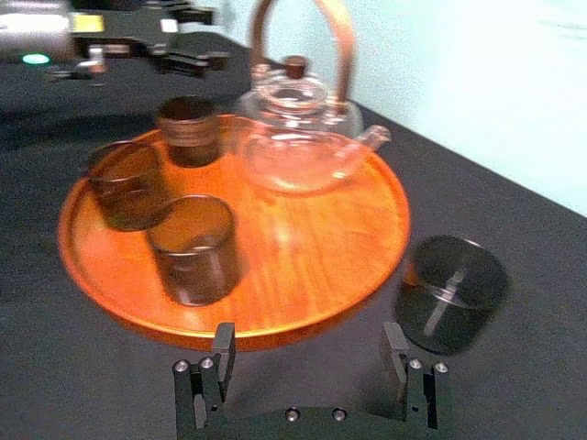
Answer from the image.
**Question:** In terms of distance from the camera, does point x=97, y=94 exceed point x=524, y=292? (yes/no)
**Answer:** Yes.

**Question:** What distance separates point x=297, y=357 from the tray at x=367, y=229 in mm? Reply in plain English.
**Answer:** My estimate is 147 millimetres.

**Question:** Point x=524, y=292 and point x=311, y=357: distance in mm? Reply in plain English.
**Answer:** 190 millimetres or so.

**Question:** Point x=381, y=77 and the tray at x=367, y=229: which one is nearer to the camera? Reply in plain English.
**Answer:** That's the tray at x=367, y=229.

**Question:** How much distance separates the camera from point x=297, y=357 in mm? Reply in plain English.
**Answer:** Roughly 252 millimetres from the viewpoint.

